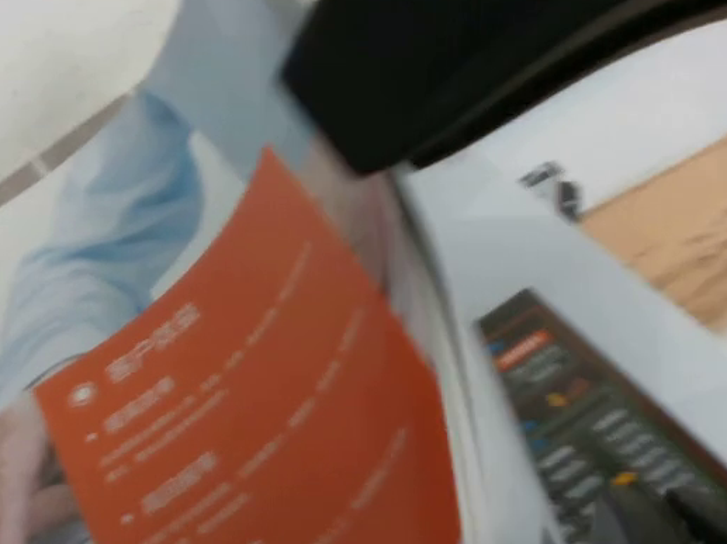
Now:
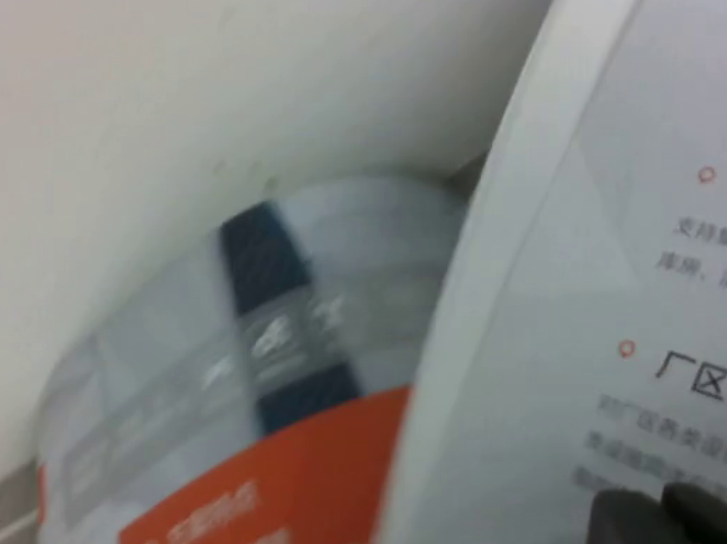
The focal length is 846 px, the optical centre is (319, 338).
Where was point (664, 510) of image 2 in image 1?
on the gripper
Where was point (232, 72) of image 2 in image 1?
out of view
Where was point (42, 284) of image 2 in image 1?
out of view
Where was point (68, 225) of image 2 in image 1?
out of view
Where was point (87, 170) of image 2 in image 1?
out of view
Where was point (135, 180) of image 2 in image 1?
out of view
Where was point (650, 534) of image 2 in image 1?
on the gripper
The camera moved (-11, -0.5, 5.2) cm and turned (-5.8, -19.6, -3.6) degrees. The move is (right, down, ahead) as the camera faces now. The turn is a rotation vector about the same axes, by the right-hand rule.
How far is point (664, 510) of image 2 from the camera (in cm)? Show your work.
Same point in image 1: it moves with the camera, so can't triangulate
Depth by eye ≈ 10.2 cm
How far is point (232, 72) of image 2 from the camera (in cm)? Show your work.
Same point in image 1: out of view, so can't triangulate
Depth by eye ≈ 24.1 cm
